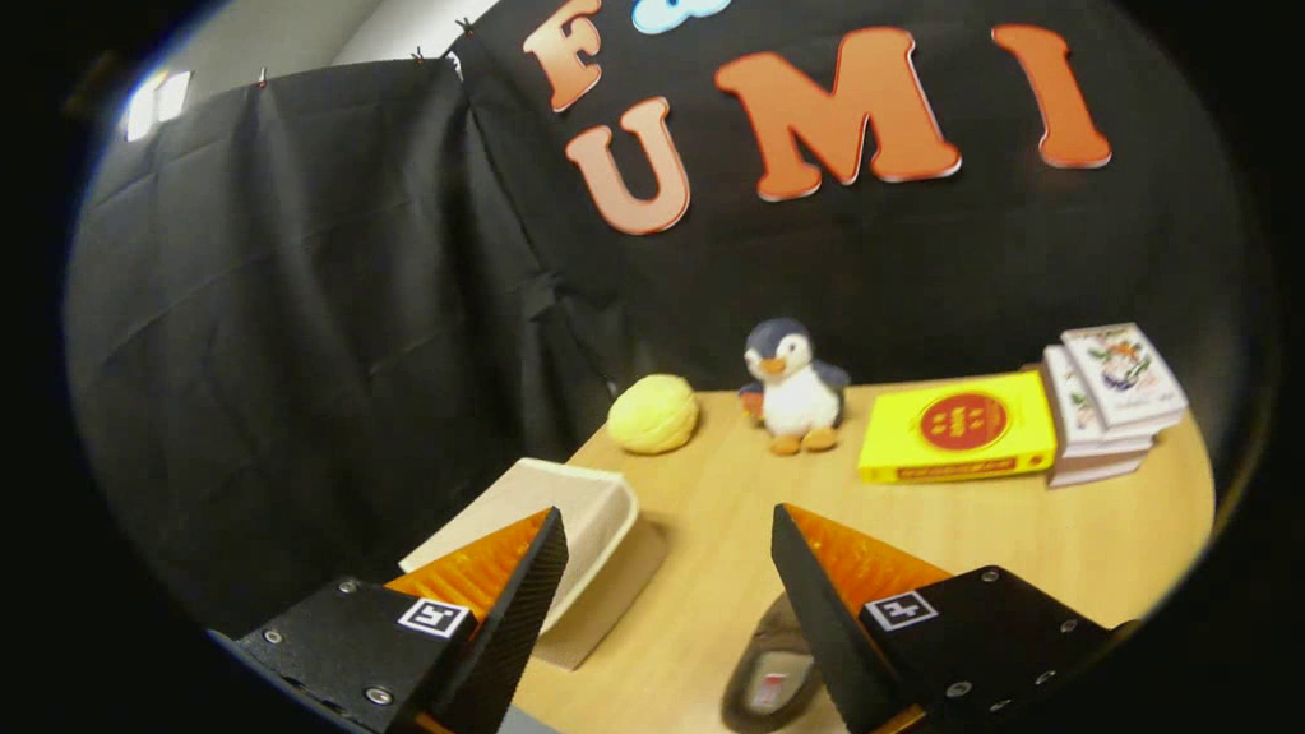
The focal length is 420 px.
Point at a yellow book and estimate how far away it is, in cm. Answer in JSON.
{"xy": [961, 429], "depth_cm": 42.0}
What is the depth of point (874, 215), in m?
0.677
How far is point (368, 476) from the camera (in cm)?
73.9
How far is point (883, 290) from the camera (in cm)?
74.7
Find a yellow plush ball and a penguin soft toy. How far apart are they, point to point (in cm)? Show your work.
Yellow plush ball: at (655, 406), depth ~ 69.0 cm
Penguin soft toy: at (791, 397), depth ~ 56.8 cm
Difference in the image plane ~ 19.9 cm
Depth difference = 69.0 - 56.8 = 12.2 cm
Straight-line distance = sqrt(difference in the image plane**2 + depth difference**2) = sqrt(19.9**2 + 12.2**2) = 23.3 cm
